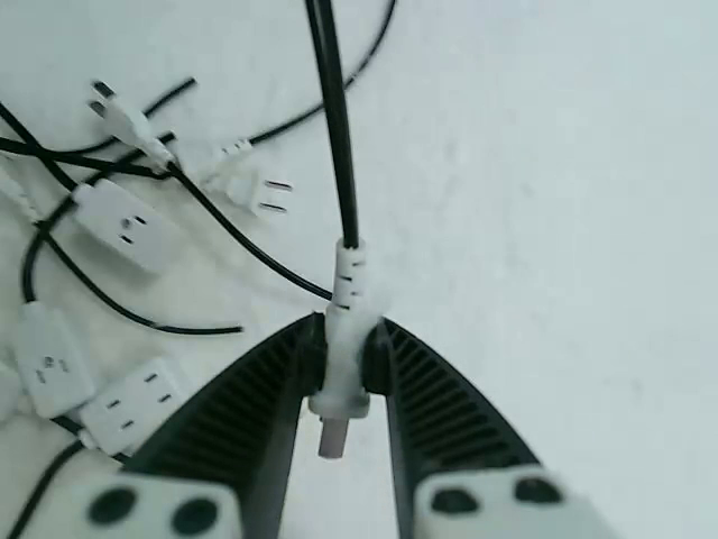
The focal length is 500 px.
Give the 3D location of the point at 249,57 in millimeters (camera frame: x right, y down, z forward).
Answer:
(-66, -117, 281)

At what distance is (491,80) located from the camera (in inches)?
11.32

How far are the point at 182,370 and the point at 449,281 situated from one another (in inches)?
5.88

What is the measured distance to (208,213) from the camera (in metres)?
0.27

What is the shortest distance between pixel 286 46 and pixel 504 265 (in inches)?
6.74

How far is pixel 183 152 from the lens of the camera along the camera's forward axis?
276 mm

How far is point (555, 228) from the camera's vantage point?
0.28m

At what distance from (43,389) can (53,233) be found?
0.08m

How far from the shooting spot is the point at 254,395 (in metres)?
0.10

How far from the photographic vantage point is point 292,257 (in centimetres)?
27.3

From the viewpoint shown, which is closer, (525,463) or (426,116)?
(525,463)

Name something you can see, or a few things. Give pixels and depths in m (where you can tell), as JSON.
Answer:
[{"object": "black cord", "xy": [331, 112]}, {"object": "two-prong plug", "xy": [339, 364], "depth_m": 0.128}]

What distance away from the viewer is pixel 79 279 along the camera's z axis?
0.27m

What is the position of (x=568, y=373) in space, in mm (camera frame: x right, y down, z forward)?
(107, 56, 274)

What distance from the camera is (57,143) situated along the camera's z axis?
272 millimetres

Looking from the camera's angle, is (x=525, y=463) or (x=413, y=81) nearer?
(x=525, y=463)

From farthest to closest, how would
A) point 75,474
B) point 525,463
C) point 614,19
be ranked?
point 614,19
point 75,474
point 525,463

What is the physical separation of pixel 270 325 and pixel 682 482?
0.772 feet
